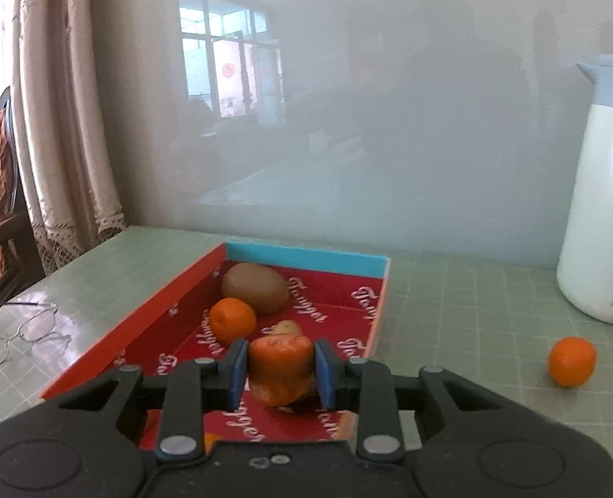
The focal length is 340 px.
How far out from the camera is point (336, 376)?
0.097 meters

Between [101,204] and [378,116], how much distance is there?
0.513 metres

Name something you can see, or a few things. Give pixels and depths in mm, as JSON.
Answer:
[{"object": "mandarin", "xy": [232, 320], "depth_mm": 265}, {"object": "kiwi", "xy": [256, 287], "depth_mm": 297}, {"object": "orange-red fruit", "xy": [279, 369], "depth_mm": 115}]

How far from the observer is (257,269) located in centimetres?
31.1

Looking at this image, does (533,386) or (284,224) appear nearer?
(533,386)

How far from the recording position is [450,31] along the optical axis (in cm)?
32.4

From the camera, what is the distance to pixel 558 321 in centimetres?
27.2

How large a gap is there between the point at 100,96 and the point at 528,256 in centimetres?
79.3

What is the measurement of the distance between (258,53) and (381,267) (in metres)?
0.342

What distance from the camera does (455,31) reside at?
32.2cm

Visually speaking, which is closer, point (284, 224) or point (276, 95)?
point (276, 95)

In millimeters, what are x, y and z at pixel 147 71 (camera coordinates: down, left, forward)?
(-315, 271, 503)

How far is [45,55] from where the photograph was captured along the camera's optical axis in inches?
16.98

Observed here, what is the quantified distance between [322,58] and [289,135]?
0.118m

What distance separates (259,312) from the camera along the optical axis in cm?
30.3

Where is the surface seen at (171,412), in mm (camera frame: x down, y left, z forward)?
(35, 28, 64)

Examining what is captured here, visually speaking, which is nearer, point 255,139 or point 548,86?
point 548,86

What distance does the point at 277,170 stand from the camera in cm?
48.8
